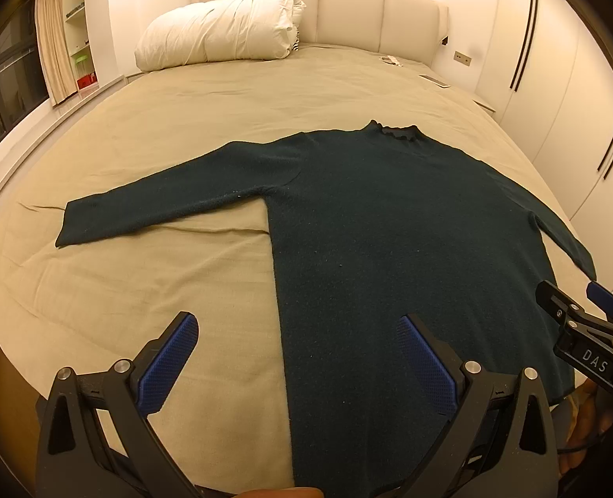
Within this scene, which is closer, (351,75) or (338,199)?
(338,199)

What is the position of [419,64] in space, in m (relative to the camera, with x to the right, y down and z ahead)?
(1.005, -1.598, 1.461)

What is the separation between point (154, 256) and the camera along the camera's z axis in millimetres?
284

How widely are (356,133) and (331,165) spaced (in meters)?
0.153

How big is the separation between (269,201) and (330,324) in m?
0.200

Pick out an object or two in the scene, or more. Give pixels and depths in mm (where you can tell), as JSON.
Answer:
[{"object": "rolled white duvet", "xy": [218, 30]}, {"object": "dark teal long-sleeved sweater", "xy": [383, 236], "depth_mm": 327}, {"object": "beige bed sheet", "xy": [147, 287], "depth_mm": 257}]

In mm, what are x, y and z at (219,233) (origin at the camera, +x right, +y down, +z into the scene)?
(-121, -22, 320)

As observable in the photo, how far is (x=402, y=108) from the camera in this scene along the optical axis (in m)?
0.680

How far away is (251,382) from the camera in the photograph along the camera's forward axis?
212mm

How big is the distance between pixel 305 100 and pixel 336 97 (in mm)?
118

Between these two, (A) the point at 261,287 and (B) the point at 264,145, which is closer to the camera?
(A) the point at 261,287

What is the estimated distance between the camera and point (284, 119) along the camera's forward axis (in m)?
0.541

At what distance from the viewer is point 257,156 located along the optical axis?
0.417m

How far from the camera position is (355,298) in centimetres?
26.3

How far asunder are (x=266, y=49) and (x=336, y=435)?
1429 millimetres

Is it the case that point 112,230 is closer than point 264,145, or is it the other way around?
point 112,230

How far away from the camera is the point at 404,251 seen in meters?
0.308

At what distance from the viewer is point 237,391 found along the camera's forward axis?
0.205 m
